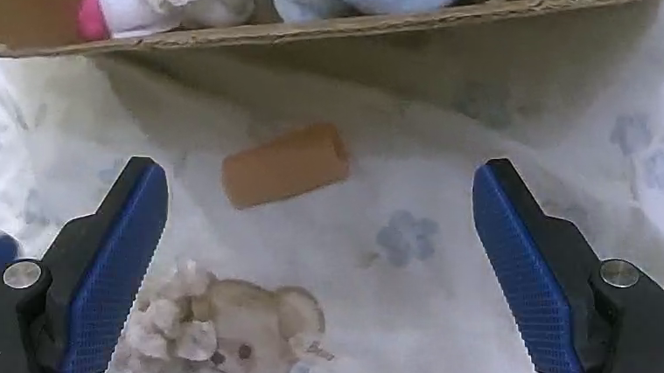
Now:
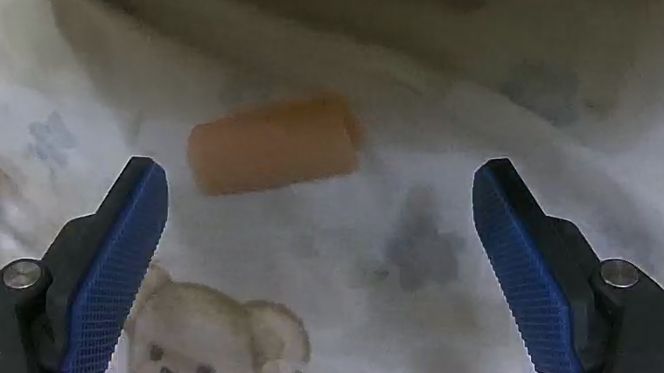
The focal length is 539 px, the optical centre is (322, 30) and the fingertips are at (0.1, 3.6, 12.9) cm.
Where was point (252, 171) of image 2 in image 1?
[271, 187]
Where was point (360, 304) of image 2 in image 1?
[361, 282]
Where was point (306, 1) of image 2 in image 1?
[299, 54]
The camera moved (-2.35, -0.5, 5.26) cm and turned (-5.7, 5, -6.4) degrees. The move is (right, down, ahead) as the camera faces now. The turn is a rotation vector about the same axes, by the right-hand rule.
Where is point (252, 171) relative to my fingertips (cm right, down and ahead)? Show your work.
Same point in image 1: (271, 187)
Lens distortion: small
Without the rotation = (271, 187) rotated by (5.7, -5, 6.4) degrees = (211, 123)
Shift in y = 123 - 171 = -48 px
Pixels from centre = 123 - 30 = 93 px
Depth = (focal length × move down - pixels from centre × move ahead) / shift = (539 × (-0.5) - 93 × 5.26) / (-48) = (-269.5 - 489.18) / (-48) = -758.68 / (-48) = 15.8 cm
Right of the camera ≈ -2.1 cm
Down from the camera ≈ 4.3 cm
From the fingertips = (right, down, depth) - fingertips = (-2.1, 4.3, 15.8) - (0.1, 3.6, 12.9) = (-2.2, 0.7, 2.9) cm
Between the fingers? no
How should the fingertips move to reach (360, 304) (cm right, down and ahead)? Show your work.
Same point in image 1: (361, 282)
Lens distortion: significant, but it mostly cancels in the depth
Without the rotation = (361, 282) rotated by (5.7, -5, 6.4) degrees = (289, 219)
Shift in y = 219 - 304 = -85 px
Pixels from centre = 219 - 30 = 189 px
Depth = (focal length × move down - pixels from centre × move ahead) / shift = (539 × (-0.5) - 189 × 5.26) / (-85) = (-269.5 - 994.14) / (-85) = -1263.64 / (-85) = 14.9 cm
Right of the camera ≈ 1.2 cm
Down from the camera ≈ 8.4 cm
From the fingertips = (right, down, depth) - fingertips = (1.2, 8.4, 14.9) - (0.1, 3.6, 12.9) = (1.1, 4.8, 2.0) cm
Between the fingers? no
